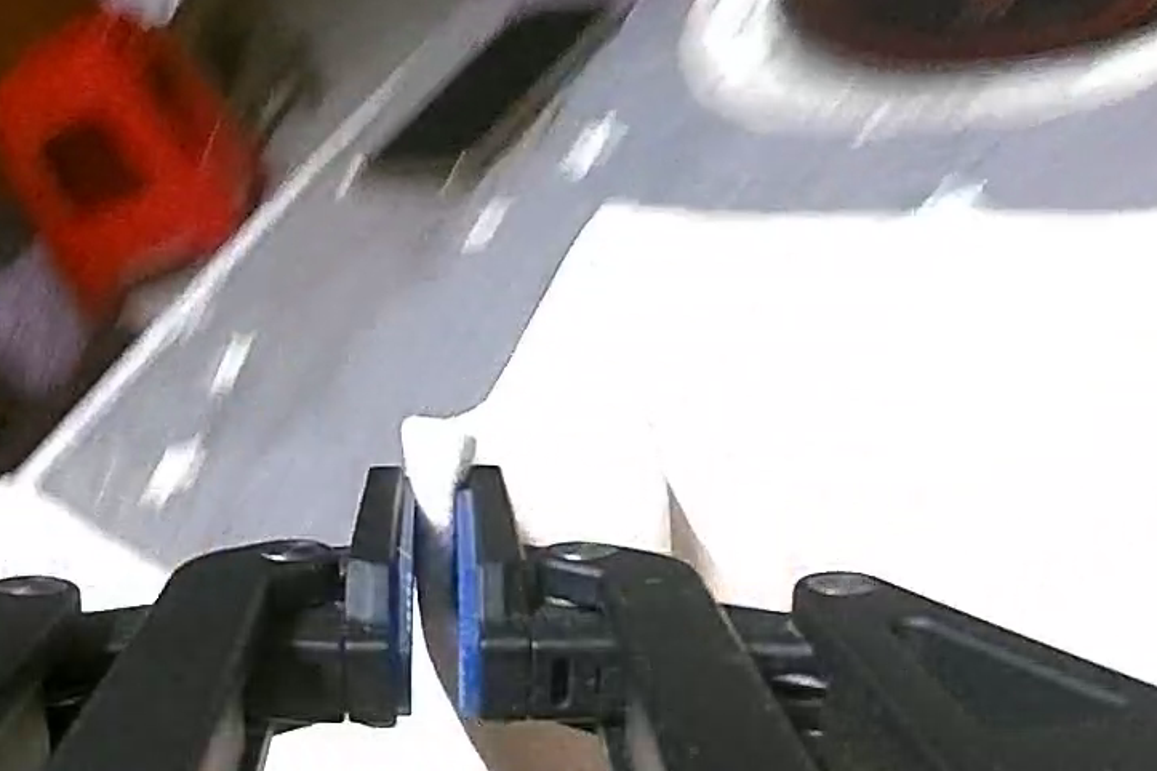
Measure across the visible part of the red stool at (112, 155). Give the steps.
True size ≈ 42.2 cm
Endpoints: (26, 211), (213, 91)
Size in the image = √((213 − 26)² + (211 − 91)²) = 222 px
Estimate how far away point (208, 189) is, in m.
2.082
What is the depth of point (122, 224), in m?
2.081
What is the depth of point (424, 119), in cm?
58.0
